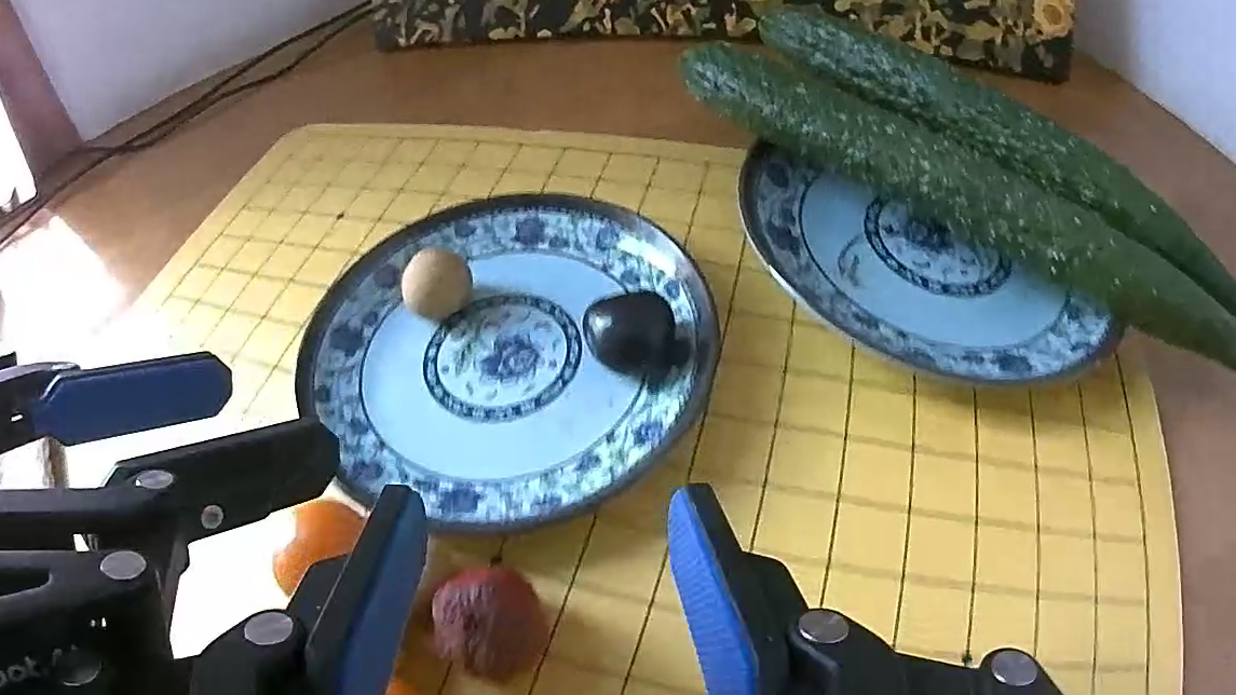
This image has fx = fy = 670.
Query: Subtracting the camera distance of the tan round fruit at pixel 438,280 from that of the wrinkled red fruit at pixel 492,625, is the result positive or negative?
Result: Negative
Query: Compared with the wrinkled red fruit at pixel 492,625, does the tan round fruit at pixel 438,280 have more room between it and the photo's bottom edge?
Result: Yes
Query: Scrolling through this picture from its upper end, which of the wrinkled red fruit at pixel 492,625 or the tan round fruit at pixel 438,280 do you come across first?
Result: The tan round fruit
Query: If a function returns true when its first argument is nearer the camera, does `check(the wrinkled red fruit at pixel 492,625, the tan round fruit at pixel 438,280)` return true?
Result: Yes
